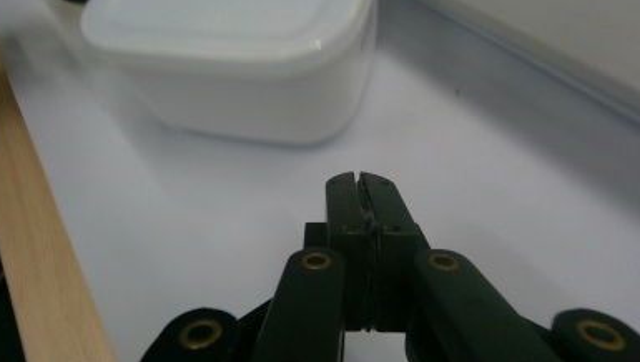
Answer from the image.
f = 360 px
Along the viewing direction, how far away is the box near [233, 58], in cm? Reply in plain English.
The box near [233, 58] is at a depth of 13.1 cm.

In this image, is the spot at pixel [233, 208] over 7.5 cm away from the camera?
yep

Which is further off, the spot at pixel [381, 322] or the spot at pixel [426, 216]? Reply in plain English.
Of the spot at pixel [381, 322] and the spot at pixel [426, 216], the one farther from the camera is the spot at pixel [426, 216].

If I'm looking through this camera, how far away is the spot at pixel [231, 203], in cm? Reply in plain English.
The spot at pixel [231, 203] is at a depth of 17.8 cm.

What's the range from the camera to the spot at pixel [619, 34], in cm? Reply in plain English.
Along the camera's viewing axis, the spot at pixel [619, 34] is 17.2 cm out.

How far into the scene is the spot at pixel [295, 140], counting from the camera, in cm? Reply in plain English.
In this image, the depth of the spot at pixel [295, 140] is roughly 18.2 cm.

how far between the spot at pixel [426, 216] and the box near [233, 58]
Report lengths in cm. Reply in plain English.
Going straight from the spot at pixel [426, 216] to the box near [233, 58] covers 10.3 cm.

